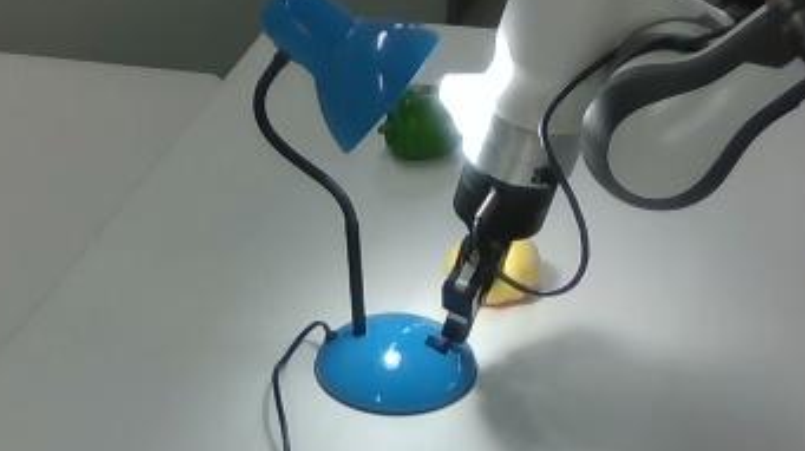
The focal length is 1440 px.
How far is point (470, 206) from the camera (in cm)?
110.6
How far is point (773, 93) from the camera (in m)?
0.90
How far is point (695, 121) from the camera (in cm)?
91.3
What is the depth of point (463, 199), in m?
1.11
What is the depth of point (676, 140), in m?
0.92
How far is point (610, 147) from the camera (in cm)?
94.1
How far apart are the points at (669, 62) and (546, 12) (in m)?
0.10
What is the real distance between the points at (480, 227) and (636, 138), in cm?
20.0
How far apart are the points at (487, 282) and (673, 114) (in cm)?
27.2
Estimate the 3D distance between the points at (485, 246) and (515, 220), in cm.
3.3
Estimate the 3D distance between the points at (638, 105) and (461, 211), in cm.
21.7
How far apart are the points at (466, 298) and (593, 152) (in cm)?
19.4
